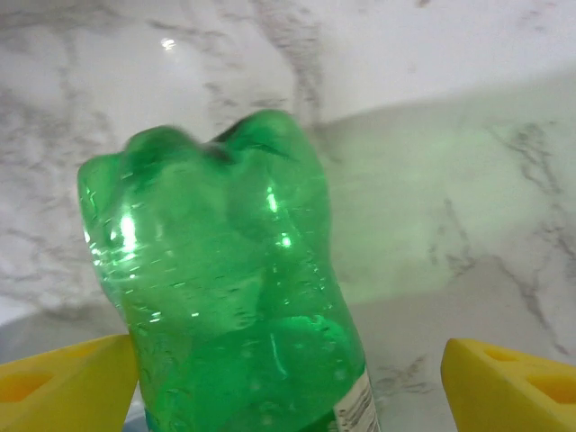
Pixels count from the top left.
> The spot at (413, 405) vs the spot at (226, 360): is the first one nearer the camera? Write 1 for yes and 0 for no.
0
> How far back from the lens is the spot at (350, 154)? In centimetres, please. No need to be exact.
approximately 12 centimetres
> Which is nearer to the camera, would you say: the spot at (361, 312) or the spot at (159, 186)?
the spot at (159, 186)
